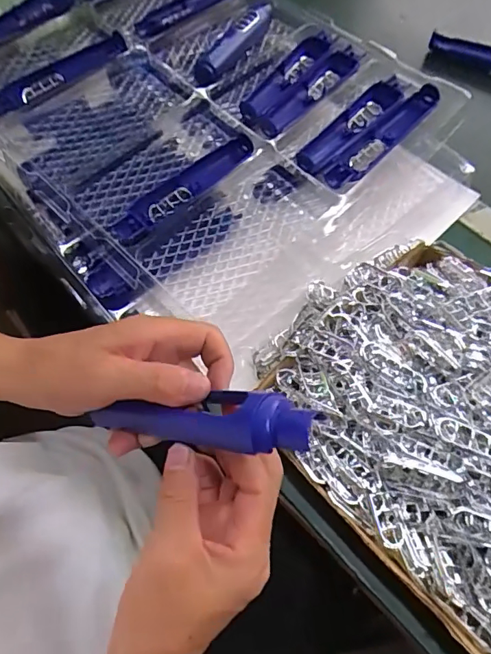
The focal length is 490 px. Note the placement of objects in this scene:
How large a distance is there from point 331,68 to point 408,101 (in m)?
0.099

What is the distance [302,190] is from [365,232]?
83mm

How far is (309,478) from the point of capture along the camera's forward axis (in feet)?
1.268

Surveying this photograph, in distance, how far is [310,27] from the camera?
601 mm

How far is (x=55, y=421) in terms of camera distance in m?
0.589

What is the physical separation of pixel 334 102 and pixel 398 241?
0.633ft

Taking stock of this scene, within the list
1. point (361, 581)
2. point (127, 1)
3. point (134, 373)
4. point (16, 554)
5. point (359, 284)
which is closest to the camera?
point (134, 373)

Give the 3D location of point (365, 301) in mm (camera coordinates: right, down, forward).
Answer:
(111, -24, 452)

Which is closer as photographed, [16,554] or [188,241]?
[16,554]

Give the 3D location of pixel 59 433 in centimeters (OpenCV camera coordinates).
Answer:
(-21.8, 12.5, 57.3)

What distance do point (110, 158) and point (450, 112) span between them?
1.247 feet

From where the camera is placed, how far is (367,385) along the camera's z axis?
412 mm

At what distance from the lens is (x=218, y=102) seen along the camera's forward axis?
578mm

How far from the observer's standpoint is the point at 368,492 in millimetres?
384

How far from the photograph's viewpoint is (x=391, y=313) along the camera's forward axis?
44.3cm

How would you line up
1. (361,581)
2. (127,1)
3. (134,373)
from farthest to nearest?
(127,1)
(361,581)
(134,373)

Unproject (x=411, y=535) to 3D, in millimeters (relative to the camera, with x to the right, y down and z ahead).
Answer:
(127, 160, 375)

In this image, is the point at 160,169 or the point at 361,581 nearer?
the point at 361,581

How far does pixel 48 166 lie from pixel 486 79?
57.3 centimetres

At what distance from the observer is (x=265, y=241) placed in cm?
50.7

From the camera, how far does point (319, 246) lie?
50.9cm

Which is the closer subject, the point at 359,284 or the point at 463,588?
the point at 463,588
